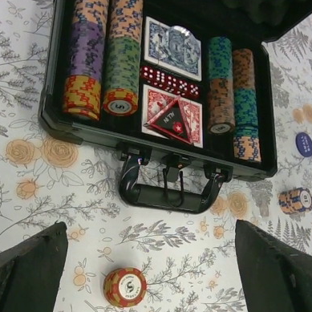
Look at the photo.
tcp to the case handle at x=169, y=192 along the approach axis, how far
15.9 centimeters

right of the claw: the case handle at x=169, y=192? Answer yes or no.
yes

